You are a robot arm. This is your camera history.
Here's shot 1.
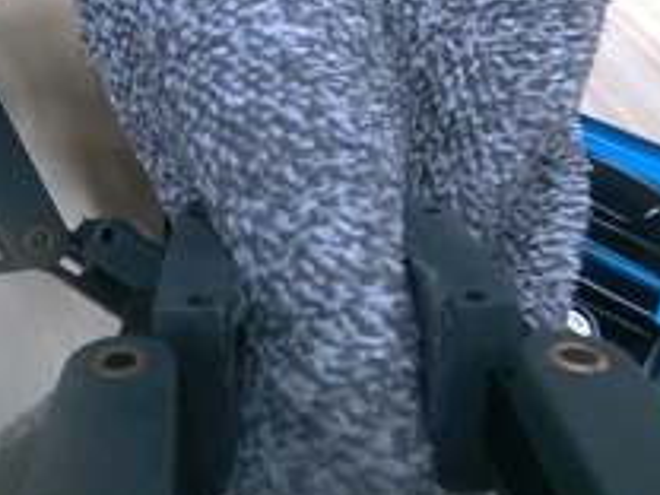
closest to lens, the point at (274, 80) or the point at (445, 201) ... the point at (274, 80)
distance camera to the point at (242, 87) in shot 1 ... 8 centimetres
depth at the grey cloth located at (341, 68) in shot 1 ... 8 centimetres
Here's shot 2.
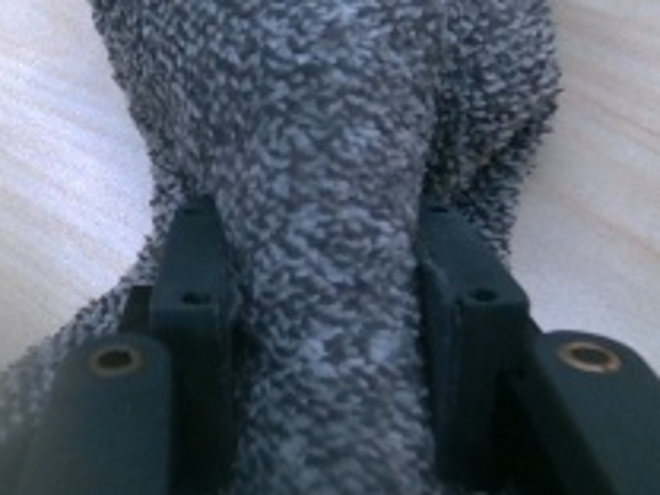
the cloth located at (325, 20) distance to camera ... 8 centimetres
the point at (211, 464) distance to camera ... 7 centimetres
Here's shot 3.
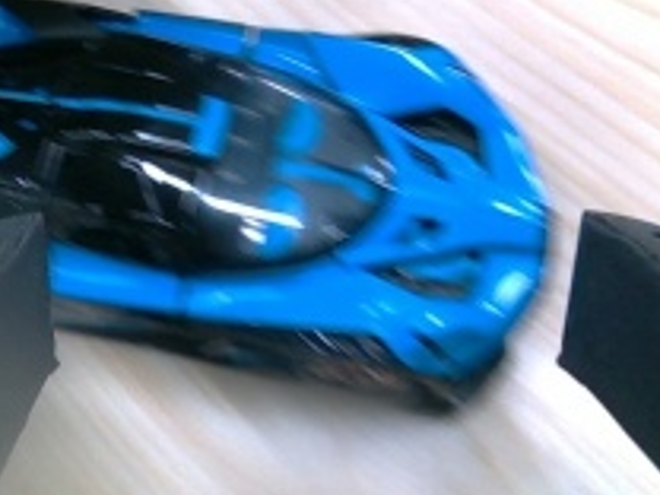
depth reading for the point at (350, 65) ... 13 centimetres
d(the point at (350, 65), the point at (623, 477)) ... 9 centimetres
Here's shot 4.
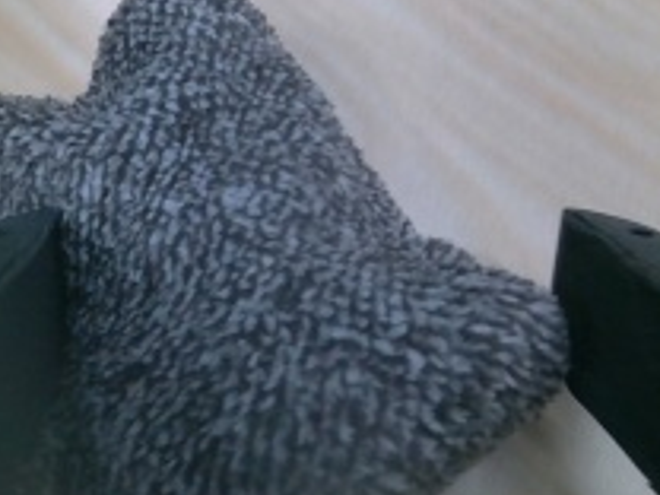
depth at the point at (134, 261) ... 9 centimetres
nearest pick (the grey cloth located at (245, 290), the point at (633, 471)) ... the grey cloth located at (245, 290)
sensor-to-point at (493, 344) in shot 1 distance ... 7 centimetres
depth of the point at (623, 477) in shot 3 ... 13 centimetres
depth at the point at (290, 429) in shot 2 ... 7 centimetres
